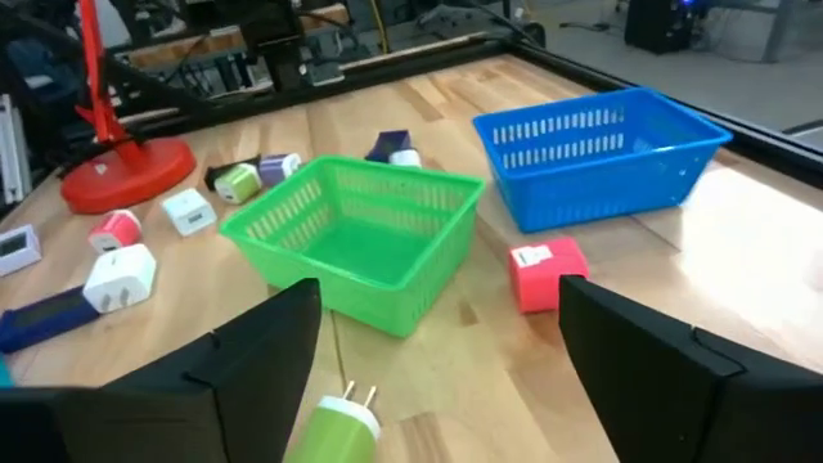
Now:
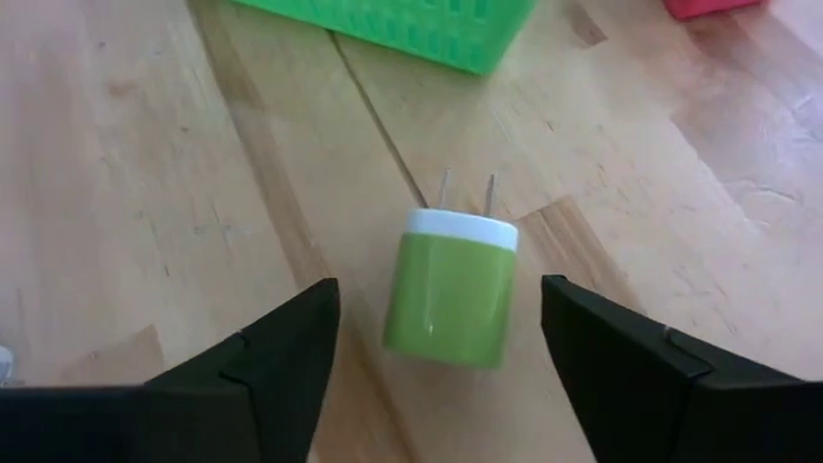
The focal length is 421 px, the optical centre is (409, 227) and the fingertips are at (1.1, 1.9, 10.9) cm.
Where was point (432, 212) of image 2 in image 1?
[330, 398]
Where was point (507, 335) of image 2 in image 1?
out of view
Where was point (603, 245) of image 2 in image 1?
[446, 443]
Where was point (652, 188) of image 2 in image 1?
[485, 410]
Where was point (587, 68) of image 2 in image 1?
[463, 338]
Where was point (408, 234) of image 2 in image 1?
[316, 408]
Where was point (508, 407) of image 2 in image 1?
out of view
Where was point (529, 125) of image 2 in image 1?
[420, 367]
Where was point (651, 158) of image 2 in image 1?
[488, 392]
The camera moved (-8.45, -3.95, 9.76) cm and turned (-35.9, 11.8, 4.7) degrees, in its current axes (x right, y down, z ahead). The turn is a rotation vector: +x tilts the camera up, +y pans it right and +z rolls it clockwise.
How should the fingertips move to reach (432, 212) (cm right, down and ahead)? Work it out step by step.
In image 1: (330, 398)
Lens distortion: small
Without the rotation = (330, 398) rotated by (35.9, -11.8, -4.7) degrees = (243, 135)
Parallax in x = 243 − 432 = -189 px
Pixels from centre = 243 − 409 = -166 px
Depth = (focal length × move right − pixels from centre × move ahead) / parallax = (421 × (-8.45) − (-166) × 9.76) / (-189) = (-3557.45 − (-1620.16)) / (-189) = -1937.29 / (-189) = 10.3 cm
Right of the camera = (x − centre x) × depth / focal length = (432 − 409) × 10.3 / 421 = 0.6 cm
Down from the camera = (y − centre y) × depth / focal length = (212 − 227) × 10.3 / 421 = -0.4 cm
From the fingertips = (right, down, depth) − fingertips = (0.6, -0.4, 10.3) − (1.1, 1.9, 10.9) = (-0.5, -2.3, -0.6) cm
Would closing now pinch that exact spot? no
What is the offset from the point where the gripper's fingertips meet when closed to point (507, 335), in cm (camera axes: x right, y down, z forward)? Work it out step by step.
In image 1: out of view, so can't triangulate
Estimated depth ≈ 12.1 cm
Right of the camera = (x − centre x) × depth / focal length = (507 − 409) × 12.1 / 421 = 2.8 cm
Down from the camera = (y − centre y) × depth / focal length = (335 − 227) × 12.1 / 421 = 3.1 cm
From the fingertips = (right, down, depth) − fingertips = (2.8, 3.1, 12.1) − (1.1, 1.9, 10.9) = (1.7, 1.2, 1.2) cm
Would closing now pinch that exact spot? maybe
